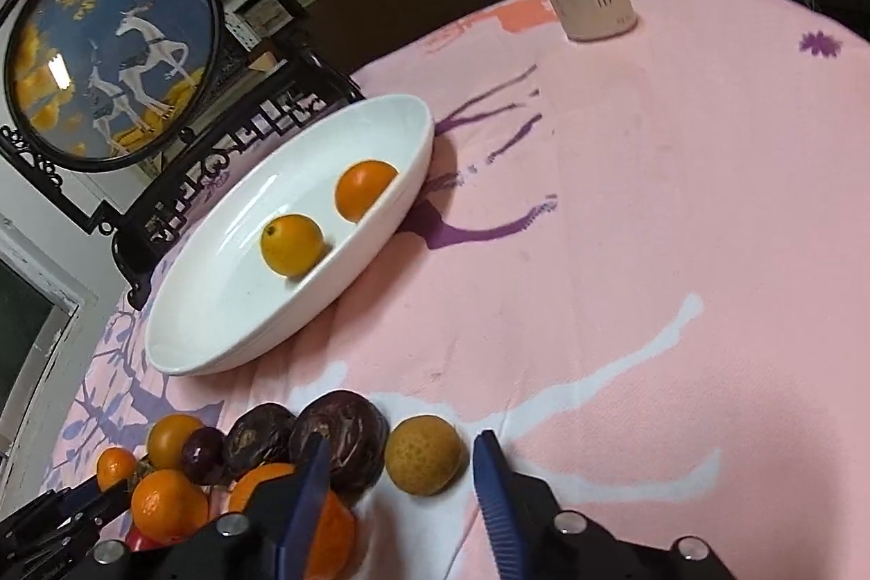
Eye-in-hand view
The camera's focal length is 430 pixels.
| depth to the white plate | 0.29 m |
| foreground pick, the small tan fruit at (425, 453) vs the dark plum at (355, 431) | the small tan fruit |
